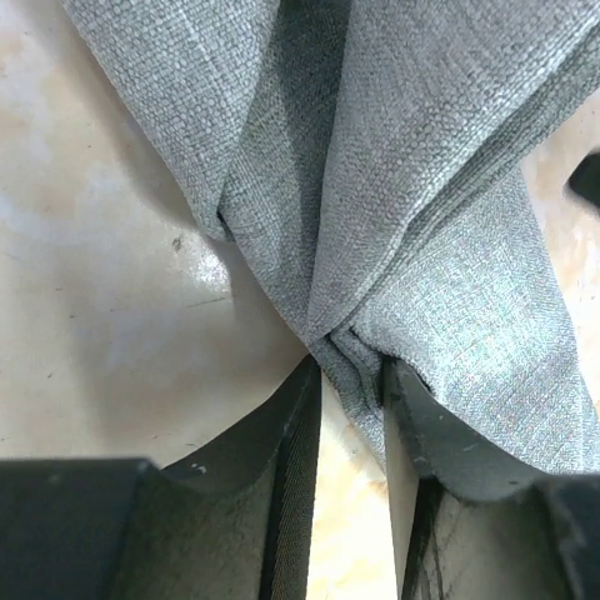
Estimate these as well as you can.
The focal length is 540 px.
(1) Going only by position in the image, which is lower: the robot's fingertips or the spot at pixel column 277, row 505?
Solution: In the image, the spot at pixel column 277, row 505 appears lower than the robot's fingertips.
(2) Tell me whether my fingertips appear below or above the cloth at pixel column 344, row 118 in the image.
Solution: In the image, the fingertips are below the cloth at pixel column 344, row 118.
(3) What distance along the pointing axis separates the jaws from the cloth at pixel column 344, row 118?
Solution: To be level with the cloth at pixel column 344, row 118, the gripper must still advance 1.7 cm.
